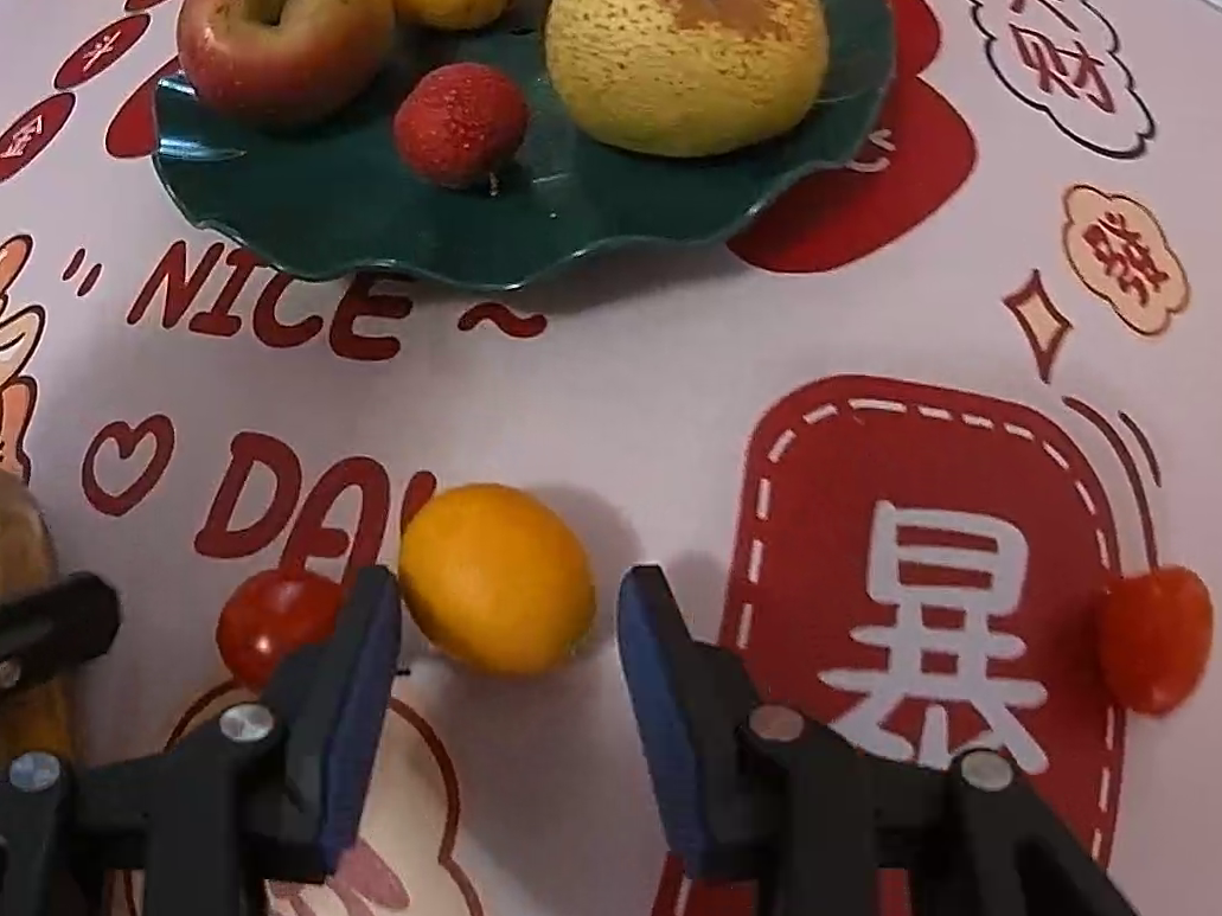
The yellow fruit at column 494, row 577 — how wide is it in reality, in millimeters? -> 35 millimeters wide.
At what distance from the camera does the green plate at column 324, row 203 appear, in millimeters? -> 190 millimeters from the camera.
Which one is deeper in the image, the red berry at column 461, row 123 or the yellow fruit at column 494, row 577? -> The red berry is the more distant one.
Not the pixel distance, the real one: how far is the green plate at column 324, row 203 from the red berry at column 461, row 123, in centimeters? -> 4.7 centimeters or so.
